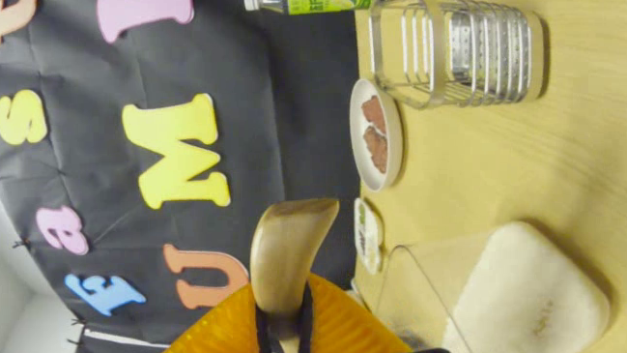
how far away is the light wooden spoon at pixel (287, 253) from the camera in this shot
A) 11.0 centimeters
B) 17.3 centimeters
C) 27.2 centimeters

A

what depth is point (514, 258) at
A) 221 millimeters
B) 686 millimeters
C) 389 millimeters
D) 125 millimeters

A

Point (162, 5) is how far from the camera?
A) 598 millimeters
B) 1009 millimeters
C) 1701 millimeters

A

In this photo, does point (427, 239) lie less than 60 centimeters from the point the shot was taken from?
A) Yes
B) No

A

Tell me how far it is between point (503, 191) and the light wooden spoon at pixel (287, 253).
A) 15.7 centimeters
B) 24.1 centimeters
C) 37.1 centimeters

B

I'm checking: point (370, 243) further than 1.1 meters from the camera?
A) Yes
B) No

B

